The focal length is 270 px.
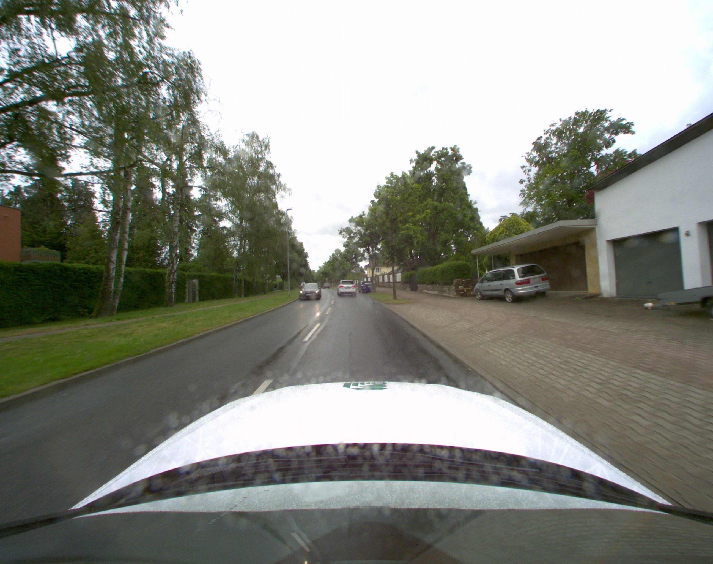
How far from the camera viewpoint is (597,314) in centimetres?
782

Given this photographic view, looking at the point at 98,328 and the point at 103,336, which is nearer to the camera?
the point at 103,336

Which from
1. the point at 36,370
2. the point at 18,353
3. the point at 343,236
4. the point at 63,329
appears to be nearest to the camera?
the point at 36,370

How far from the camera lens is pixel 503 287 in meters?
13.3

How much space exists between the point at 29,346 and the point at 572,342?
11301mm

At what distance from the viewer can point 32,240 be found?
95.7ft

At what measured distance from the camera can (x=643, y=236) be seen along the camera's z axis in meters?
9.56

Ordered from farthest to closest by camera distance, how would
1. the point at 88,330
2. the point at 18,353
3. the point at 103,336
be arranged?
1. the point at 88,330
2. the point at 103,336
3. the point at 18,353

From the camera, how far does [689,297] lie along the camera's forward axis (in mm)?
6476

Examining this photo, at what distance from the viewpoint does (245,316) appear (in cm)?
1143

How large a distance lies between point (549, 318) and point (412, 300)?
9.52 meters

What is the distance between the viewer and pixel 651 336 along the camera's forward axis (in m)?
5.16

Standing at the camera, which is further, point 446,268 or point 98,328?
point 446,268

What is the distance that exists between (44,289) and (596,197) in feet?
79.4

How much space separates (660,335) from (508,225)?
617 inches

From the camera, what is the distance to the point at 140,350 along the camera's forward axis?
19.1 feet

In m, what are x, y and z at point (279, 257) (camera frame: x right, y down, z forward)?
(-13.07, -3.61, 42.74)

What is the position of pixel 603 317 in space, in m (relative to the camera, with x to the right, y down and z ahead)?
(6.65, 1.00, 7.34)

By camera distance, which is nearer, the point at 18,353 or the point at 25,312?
the point at 18,353

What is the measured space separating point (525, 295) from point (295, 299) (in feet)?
53.4

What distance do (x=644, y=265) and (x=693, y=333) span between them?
5978 mm

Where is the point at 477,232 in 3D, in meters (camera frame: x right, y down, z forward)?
(18.95, -7.71, 43.54)

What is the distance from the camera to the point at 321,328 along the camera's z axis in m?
8.89
